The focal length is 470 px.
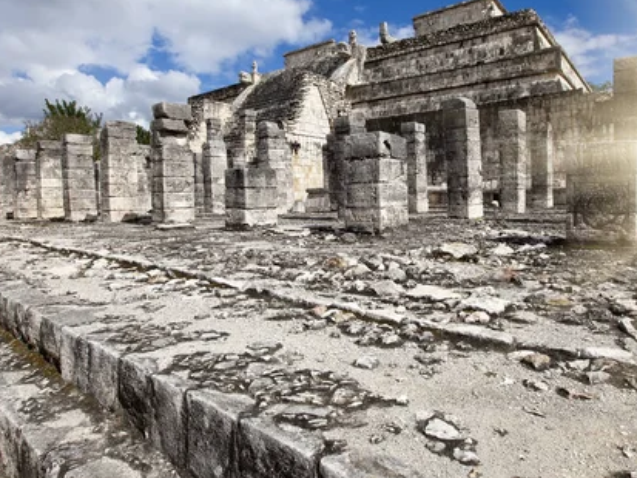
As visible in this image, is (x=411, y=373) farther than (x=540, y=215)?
No

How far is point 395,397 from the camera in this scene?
1939 mm

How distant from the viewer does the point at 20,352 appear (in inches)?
138

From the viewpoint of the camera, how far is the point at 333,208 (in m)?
15.0

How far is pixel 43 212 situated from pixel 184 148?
7706mm

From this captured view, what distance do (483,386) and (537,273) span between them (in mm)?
2468

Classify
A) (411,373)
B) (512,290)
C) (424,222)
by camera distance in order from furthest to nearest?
(424,222), (512,290), (411,373)

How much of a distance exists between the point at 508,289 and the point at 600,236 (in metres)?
2.53

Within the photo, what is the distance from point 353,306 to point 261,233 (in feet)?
18.6

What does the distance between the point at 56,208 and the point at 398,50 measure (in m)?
16.0

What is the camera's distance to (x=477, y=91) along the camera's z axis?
1820 cm

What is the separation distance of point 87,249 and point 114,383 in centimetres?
455

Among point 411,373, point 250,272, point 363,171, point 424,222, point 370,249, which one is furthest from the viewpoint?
point 424,222

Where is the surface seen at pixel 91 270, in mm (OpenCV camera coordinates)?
(-2337, 317, 5129)

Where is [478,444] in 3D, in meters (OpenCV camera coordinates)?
(0.54, 0.69, 1.58)

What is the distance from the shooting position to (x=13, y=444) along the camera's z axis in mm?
2492

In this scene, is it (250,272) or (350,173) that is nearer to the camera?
(250,272)

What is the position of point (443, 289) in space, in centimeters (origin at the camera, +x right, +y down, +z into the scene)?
(97, 38, 358)

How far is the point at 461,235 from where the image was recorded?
22.8 ft

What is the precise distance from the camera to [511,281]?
150 inches

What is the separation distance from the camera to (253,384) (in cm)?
211

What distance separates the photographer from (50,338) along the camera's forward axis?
10.3 feet

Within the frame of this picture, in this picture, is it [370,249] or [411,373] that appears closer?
[411,373]
